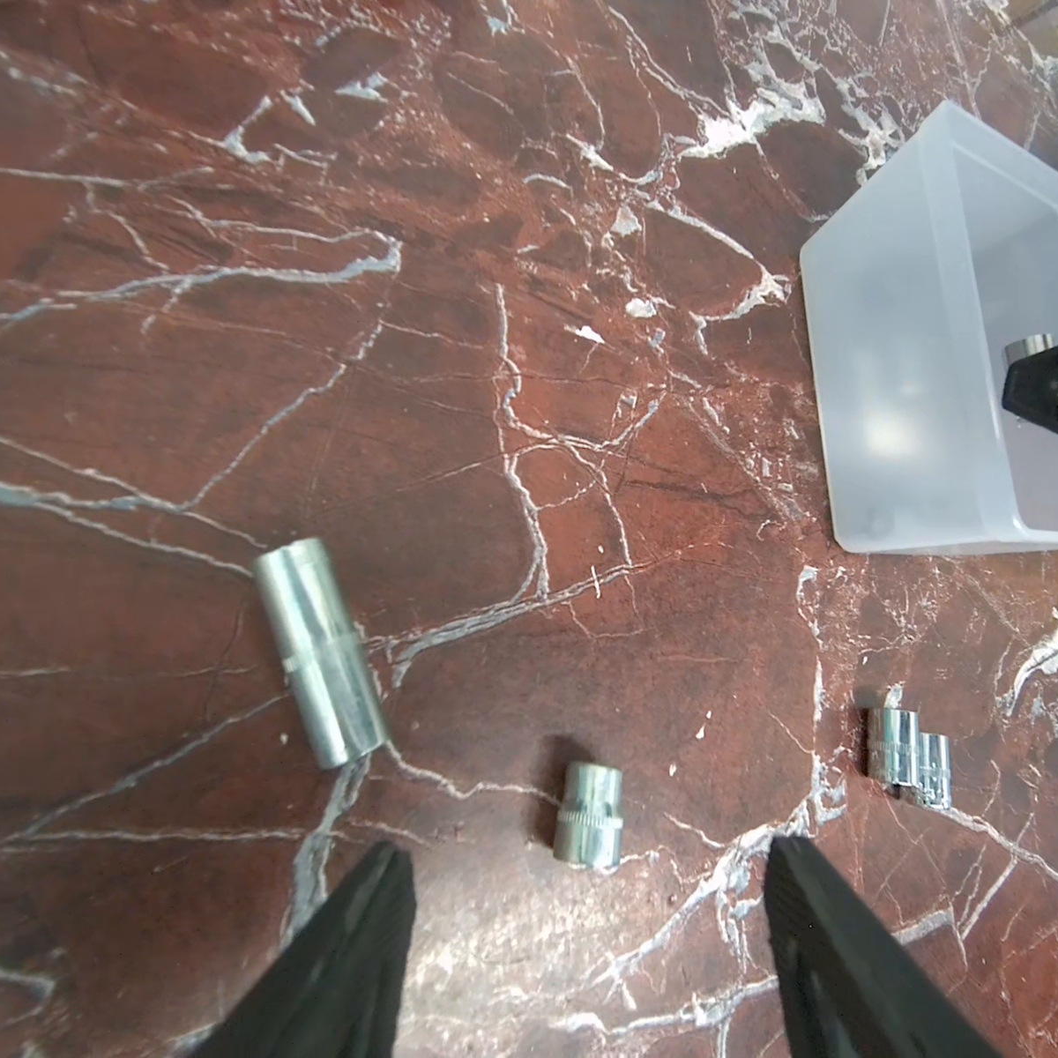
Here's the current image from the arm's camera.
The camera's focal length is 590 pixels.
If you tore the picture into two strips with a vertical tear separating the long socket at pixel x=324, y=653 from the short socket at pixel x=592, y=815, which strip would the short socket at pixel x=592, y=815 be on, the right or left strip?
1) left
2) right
2) right
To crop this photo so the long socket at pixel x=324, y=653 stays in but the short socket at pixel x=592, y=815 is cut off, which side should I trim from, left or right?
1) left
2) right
2) right
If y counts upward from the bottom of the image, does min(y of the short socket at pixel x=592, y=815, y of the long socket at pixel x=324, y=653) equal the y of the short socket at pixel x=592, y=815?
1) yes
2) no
1) yes
